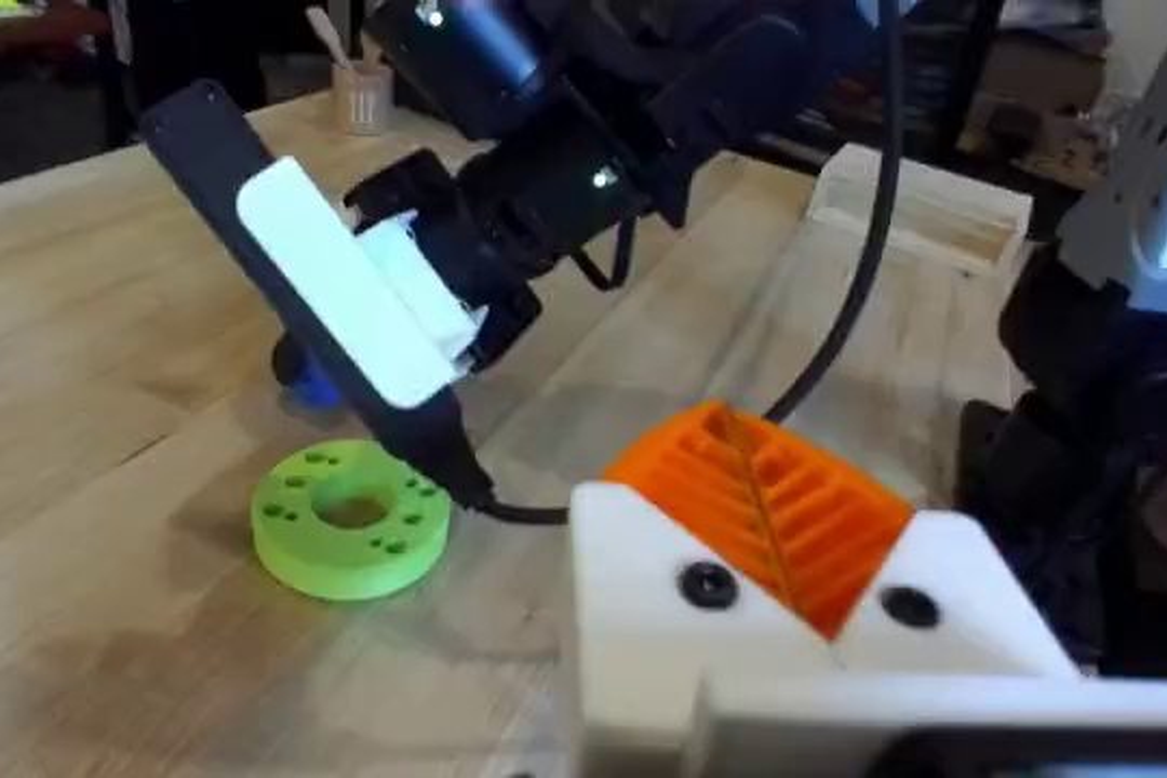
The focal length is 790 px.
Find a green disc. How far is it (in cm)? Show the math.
Position in the image: (351, 511)
Edges: (251, 520), (448, 520)
Size in pixels = 448 - 251 = 197 px
True size ≈ 8.6 cm
Depth = focal length * true size / size in pixels = 790 * 8.6 / 197 = 34.5 cm
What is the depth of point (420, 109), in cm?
86.5
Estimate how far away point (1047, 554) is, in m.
0.405
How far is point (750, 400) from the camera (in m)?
0.514
